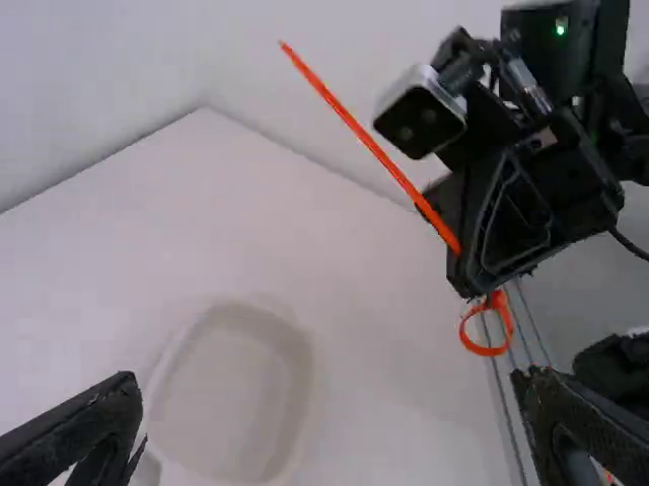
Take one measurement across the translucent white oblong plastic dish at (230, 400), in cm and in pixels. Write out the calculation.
Physical size ≈ 15.2 cm
Edges: (146, 387), (314, 409)
Size in pixels = √((314 − 146)² + (409 − 387)²) = 169 px
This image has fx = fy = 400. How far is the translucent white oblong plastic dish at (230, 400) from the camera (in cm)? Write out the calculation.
Distance from the camera = focal length × physical size / size in pixels = 400 × 15.2 / 169 = 36.0 cm
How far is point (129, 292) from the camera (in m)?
0.438
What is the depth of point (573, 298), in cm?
102.1
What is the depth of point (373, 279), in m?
0.666
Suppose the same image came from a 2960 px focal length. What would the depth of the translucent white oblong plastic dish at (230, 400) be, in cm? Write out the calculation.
Distance from the camera = focal length × physical size / size in pixels = 2960 × 15.2 / 169 = 266.2 cm
